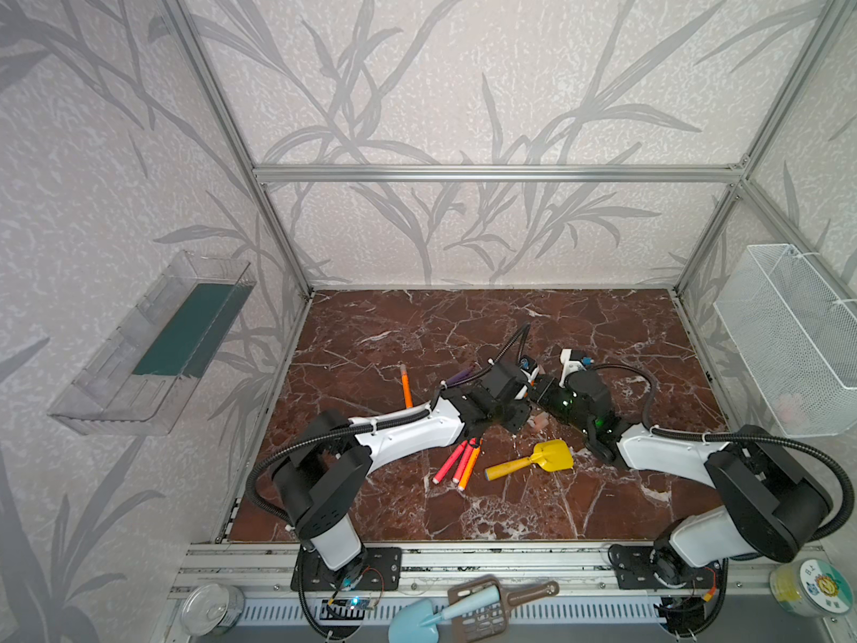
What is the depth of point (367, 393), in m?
1.01
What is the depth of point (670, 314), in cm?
118.1
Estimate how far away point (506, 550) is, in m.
0.78
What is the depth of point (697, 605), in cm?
72.5
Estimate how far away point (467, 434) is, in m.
0.62
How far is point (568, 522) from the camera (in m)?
0.81
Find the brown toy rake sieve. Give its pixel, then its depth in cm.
(461, 590), 72.9 cm
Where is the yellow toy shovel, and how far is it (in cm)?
(553, 455), 89.8 cm
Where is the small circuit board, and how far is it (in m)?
(360, 604), 0.715 m
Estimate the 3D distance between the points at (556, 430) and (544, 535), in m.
0.23
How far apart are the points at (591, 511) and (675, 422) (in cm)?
31.6
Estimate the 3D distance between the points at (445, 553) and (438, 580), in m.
0.05
